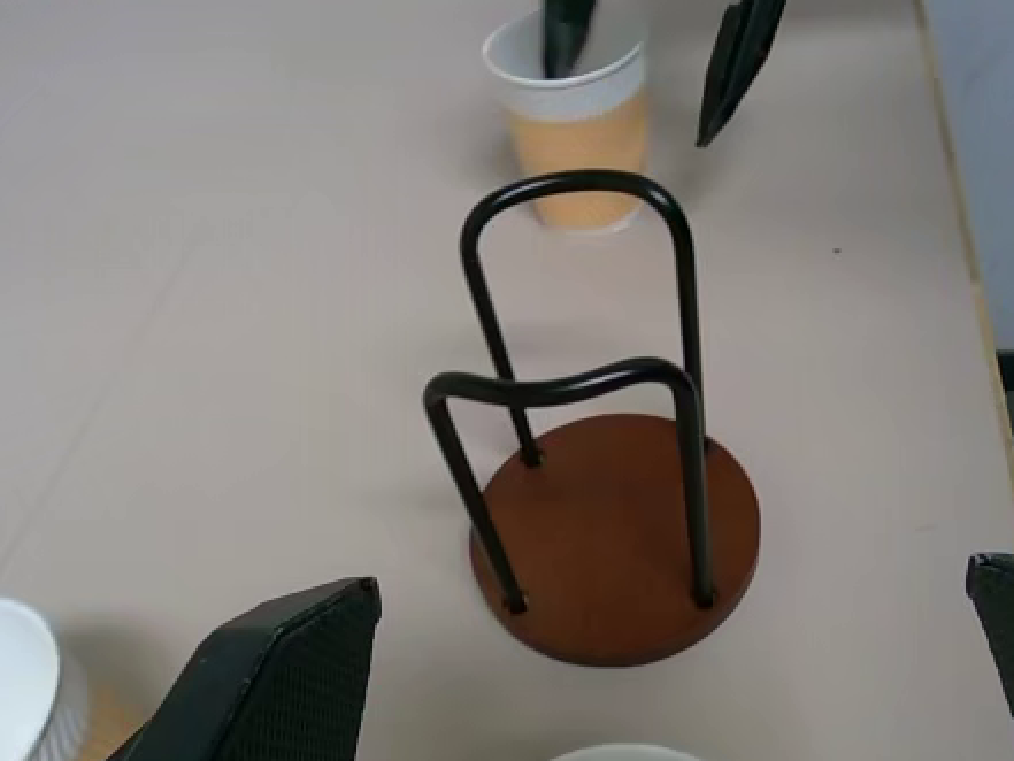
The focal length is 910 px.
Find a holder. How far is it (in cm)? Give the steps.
Location: (603, 585)
Edges: (523, 179), (642, 664)
Apparent size = √((642 - 523)² + (664 - 179)²) = 499 px
Actual size ≈ 14.9 cm
Depth = focal length × actual size / apparent size = 910 × 14.9 / 499 = 27.2 cm
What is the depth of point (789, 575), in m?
0.30
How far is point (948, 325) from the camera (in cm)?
35.0
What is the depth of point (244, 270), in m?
0.44
